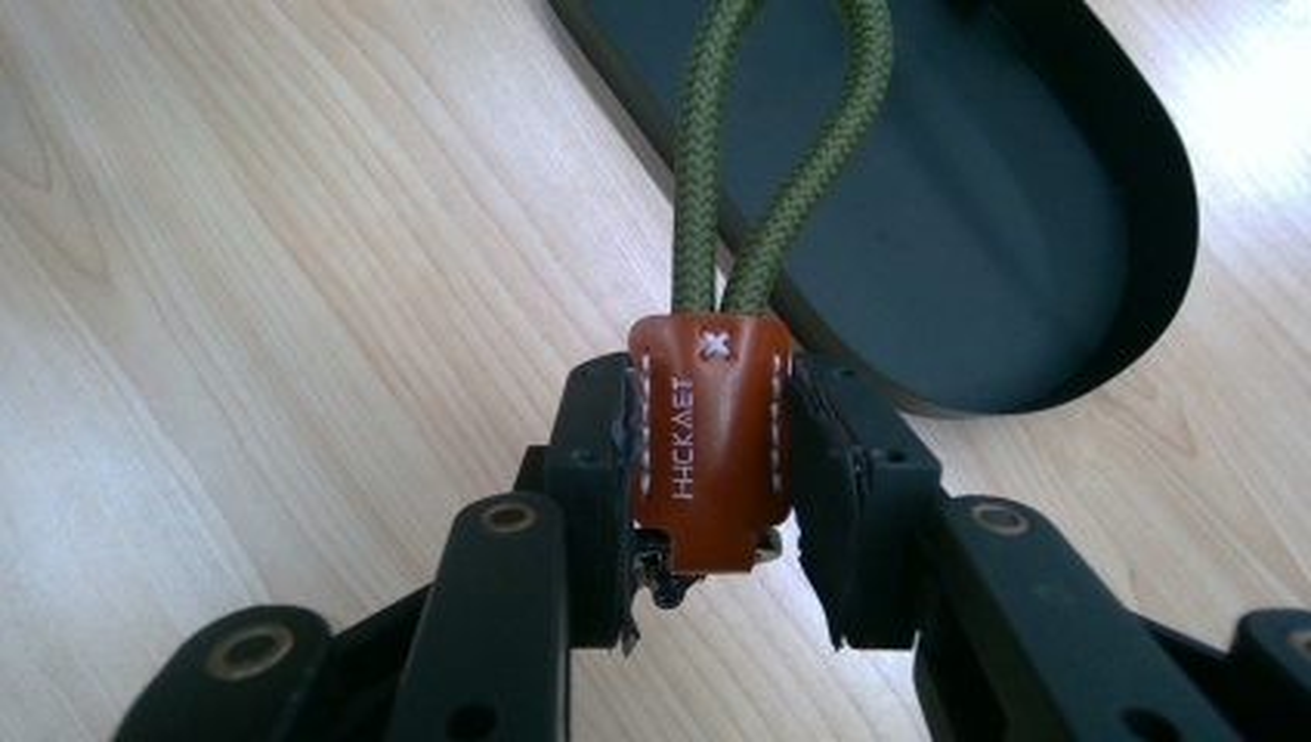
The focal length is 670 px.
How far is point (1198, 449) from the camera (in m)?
0.251
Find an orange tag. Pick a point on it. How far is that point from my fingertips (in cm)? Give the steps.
Where the fingertips would meet: pixel (707, 422), depth ≈ 11.2 cm
Orange tag: pixel (712, 360), depth ≈ 9.7 cm
Ahead = object depth - fingertip depth = 9.7 - 11.2 = -1.5 cm
Right of the fingertips ≈ 0.0 cm
Down from the fingertips ≈ -1.0 cm
Straight-line distance = sqrt(ahead^2 + right^2 + down^2) = sqrt((-1.5)^2 + 0.0^2 + (-1.0)^2) = 1.8 cm
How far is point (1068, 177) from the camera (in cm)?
26.1
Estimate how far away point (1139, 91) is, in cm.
23.8
